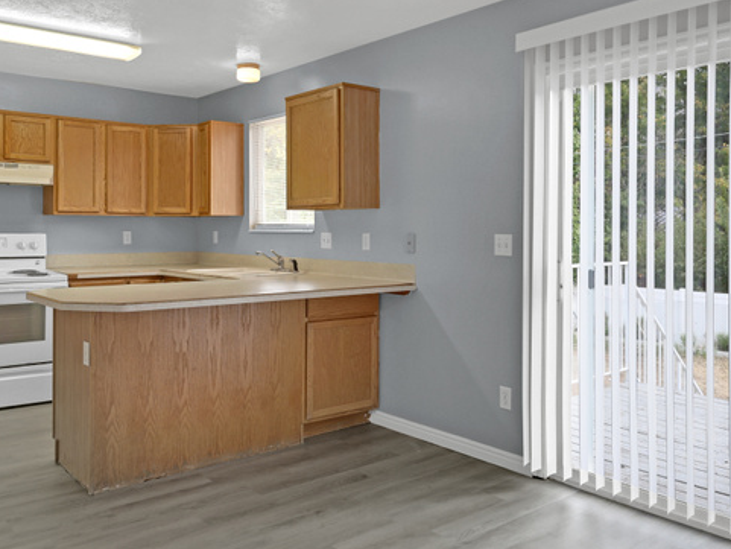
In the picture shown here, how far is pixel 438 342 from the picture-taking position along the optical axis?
13.9 ft

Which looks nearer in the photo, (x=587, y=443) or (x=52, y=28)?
(x=587, y=443)

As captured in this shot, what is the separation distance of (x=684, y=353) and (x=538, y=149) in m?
1.15

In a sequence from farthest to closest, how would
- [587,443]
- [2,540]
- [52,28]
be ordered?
[52,28] → [587,443] → [2,540]

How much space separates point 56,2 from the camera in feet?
12.1

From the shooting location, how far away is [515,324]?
377cm

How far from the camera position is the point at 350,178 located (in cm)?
443

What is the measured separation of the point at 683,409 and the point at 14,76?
5.09 meters

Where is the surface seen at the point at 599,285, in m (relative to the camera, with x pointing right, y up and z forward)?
(1.06, -0.04, 3.31)

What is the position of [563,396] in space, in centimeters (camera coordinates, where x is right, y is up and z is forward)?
(95, -58, 354)

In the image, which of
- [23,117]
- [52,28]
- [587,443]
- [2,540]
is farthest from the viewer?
[23,117]

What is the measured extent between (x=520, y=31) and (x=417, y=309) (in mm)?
1694

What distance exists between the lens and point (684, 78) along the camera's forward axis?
2.99 m

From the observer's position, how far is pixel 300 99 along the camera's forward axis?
183 inches

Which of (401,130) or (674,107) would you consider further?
(401,130)

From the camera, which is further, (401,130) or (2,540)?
(401,130)

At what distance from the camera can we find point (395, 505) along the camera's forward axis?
10.8 ft

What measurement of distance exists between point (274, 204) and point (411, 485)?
2907mm

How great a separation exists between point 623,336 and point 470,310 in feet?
3.17

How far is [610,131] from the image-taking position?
10.7 ft

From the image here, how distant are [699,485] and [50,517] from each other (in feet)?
9.12

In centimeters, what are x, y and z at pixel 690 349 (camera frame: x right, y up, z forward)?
(132, -29, 299)

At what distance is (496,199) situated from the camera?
12.6ft
